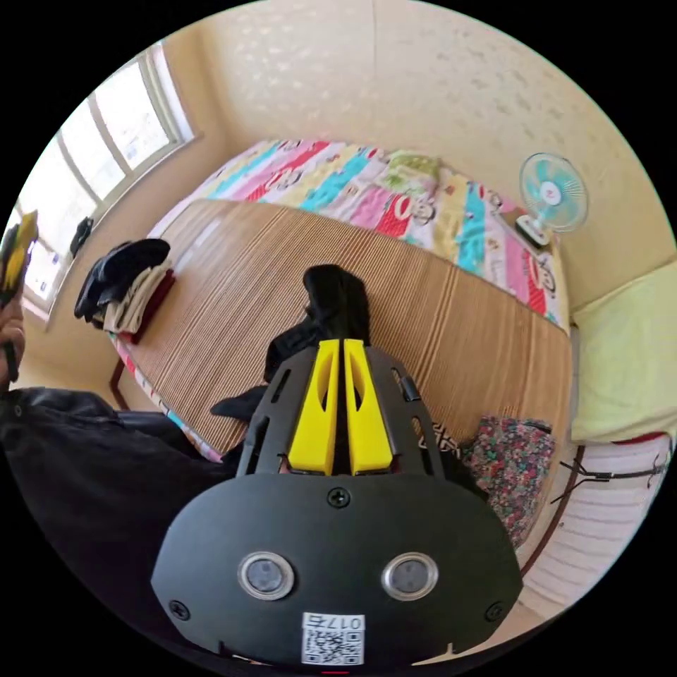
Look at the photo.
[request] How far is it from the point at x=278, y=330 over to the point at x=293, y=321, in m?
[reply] 0.046 m
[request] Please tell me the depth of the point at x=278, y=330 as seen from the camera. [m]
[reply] 0.500 m
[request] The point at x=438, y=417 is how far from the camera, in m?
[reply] 0.430 m
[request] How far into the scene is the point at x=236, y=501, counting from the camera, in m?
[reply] 0.042 m
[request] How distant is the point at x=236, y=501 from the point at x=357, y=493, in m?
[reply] 0.034 m
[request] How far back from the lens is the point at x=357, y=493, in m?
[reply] 0.046 m
